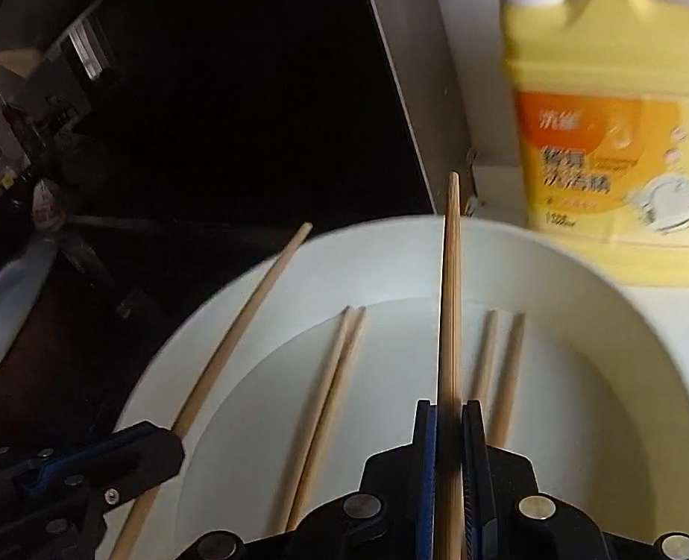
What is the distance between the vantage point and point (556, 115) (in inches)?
7.99

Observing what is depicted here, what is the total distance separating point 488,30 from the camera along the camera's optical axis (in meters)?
0.276

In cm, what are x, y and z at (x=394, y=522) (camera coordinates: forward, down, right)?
(7.2, 4.2, 0.7)

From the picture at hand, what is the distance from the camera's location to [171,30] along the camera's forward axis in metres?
0.313

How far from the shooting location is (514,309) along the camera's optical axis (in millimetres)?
249

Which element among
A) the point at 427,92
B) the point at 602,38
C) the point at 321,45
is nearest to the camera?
the point at 602,38

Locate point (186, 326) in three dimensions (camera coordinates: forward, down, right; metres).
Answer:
(0.268, 0.027, -0.097)

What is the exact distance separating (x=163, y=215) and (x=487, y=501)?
0.560 m

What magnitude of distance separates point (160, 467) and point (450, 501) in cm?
10.4

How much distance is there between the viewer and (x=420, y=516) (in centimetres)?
7.2

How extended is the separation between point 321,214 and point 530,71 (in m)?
0.224

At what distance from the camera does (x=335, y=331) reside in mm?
295

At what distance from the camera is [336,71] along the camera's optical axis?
27.0cm

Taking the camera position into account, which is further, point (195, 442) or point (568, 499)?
point (195, 442)

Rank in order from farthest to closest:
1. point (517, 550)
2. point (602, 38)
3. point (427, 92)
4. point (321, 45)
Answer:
1. point (427, 92)
2. point (321, 45)
3. point (602, 38)
4. point (517, 550)

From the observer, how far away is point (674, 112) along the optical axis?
16.4 cm

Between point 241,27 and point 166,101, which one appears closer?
point 241,27

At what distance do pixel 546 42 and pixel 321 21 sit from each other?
0.135m

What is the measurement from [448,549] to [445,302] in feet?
0.279

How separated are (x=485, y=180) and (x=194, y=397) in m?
0.283

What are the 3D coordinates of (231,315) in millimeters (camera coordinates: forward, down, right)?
(282, 21, -71)

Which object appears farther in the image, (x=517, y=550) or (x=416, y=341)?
(x=416, y=341)

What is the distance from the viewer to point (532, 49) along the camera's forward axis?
0.185 meters
